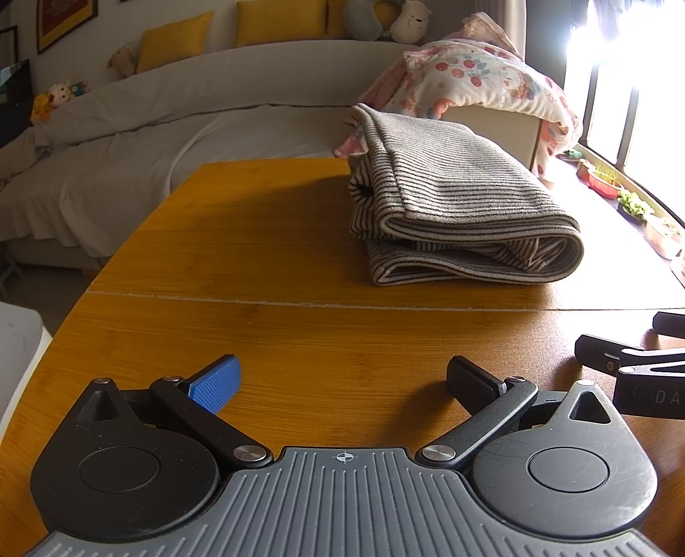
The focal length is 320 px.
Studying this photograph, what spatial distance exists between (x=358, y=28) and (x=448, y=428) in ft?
4.15

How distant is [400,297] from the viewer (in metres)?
0.20

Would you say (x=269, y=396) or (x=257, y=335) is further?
(x=257, y=335)

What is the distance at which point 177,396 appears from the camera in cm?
8.4

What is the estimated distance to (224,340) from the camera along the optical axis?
171 millimetres

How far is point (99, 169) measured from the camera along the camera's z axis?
0.74 m

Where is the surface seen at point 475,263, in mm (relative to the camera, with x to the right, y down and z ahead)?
(91, -14, 206)

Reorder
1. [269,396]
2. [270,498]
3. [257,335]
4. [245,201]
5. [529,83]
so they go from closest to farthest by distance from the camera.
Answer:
1. [270,498]
2. [269,396]
3. [257,335]
4. [245,201]
5. [529,83]

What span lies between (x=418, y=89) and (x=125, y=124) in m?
1.39

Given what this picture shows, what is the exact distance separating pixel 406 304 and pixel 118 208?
2.838 feet

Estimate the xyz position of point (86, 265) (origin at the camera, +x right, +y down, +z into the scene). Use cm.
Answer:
(-88.3, -6.2, 84.3)

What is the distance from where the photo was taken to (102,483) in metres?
0.04

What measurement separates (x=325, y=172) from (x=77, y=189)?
2.863ft

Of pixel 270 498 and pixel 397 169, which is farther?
pixel 397 169

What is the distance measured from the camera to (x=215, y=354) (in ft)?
0.54

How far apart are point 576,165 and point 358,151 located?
2.91 metres

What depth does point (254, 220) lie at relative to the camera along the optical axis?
0.27 metres

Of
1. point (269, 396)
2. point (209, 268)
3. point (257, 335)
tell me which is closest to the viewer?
point (269, 396)

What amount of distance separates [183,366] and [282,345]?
0.06 m

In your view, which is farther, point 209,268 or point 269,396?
point 209,268

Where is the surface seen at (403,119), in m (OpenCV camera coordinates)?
(0.055, -0.148, 0.260)

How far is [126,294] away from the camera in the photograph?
19.8 cm

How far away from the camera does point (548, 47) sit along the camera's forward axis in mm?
746
